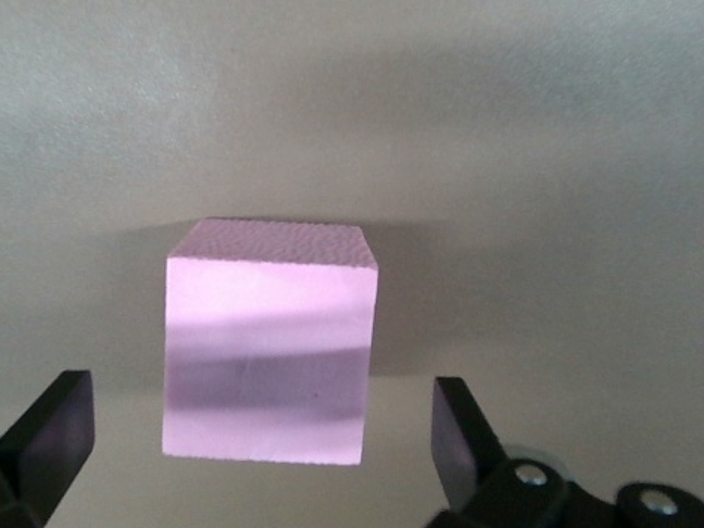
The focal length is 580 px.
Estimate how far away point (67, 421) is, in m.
0.135
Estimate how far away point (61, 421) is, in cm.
13.1
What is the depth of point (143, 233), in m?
0.224
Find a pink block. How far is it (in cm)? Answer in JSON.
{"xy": [270, 300], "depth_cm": 16.6}
